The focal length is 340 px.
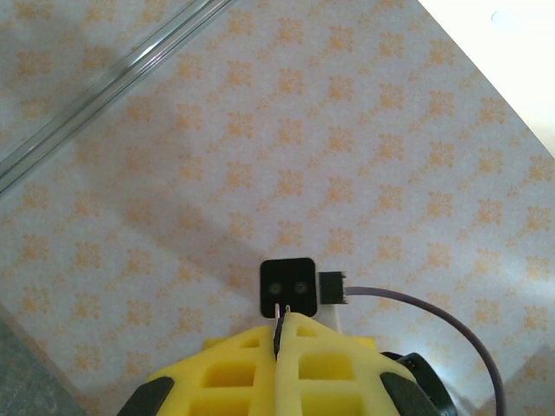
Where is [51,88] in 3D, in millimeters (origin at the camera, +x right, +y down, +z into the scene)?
(-354, -188, 525)

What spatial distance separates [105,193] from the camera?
2.033 feet

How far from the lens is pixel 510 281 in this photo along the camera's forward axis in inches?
25.61

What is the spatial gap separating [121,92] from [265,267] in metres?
0.521

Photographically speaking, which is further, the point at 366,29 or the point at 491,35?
the point at 491,35

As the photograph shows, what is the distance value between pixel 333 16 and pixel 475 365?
710mm

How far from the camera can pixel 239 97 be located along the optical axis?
24.82 inches

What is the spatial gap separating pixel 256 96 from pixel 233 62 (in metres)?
0.076

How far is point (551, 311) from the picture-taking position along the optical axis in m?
0.654

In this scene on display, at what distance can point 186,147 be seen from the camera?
62.7 centimetres

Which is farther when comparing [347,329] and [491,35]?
[491,35]

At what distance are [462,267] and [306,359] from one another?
0.675 metres

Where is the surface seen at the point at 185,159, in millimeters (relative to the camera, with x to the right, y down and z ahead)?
(-170, -90, 627)

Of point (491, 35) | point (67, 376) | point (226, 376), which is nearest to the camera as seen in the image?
point (226, 376)

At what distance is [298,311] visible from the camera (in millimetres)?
231

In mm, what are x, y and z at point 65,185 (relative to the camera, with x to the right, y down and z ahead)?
(-388, -41, 616)

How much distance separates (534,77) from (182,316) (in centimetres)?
211.0

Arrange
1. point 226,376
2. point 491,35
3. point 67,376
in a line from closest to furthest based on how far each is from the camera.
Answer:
point 226,376 → point 67,376 → point 491,35

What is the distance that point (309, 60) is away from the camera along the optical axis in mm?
634

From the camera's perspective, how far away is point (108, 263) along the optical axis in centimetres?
62.1

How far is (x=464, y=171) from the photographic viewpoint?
2.103 feet

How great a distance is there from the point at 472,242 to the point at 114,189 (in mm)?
677

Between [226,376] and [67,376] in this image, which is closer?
[226,376]
